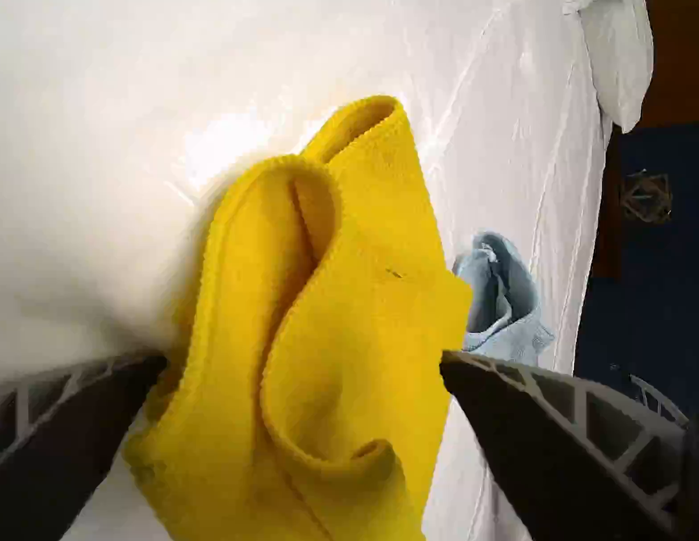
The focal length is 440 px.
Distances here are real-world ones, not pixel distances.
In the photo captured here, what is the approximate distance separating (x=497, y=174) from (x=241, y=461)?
36.3 cm

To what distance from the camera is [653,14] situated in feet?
4.746

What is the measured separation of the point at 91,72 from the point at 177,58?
0.93 inches

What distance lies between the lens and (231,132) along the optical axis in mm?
114

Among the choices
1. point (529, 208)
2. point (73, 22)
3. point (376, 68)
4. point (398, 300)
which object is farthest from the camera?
point (529, 208)

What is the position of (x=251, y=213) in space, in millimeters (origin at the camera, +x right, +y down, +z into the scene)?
(-24, -14, 104)

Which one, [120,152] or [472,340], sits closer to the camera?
[120,152]

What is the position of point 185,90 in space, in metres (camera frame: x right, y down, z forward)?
(-0.041, -0.045, 0.101)

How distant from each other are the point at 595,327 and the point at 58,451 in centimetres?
199.7

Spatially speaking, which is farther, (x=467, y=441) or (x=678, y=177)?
(x=678, y=177)

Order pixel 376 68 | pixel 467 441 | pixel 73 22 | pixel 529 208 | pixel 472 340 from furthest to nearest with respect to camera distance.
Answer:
pixel 529 208
pixel 467 441
pixel 472 340
pixel 376 68
pixel 73 22

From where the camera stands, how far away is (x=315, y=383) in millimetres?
116

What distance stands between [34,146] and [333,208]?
0.067 metres

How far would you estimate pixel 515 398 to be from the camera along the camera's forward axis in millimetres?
87

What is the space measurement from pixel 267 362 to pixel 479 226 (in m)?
0.269

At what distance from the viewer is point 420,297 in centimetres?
16.5

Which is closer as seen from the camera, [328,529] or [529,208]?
[328,529]

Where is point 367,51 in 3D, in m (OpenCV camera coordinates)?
(0.009, -0.092, 0.176)

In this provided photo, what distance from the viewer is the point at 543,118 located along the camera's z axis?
24.05 inches

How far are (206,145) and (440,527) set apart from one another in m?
0.255

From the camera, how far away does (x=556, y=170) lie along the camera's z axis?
0.662 meters

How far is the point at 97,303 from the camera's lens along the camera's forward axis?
90 mm

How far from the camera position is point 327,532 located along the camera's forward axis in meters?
0.111
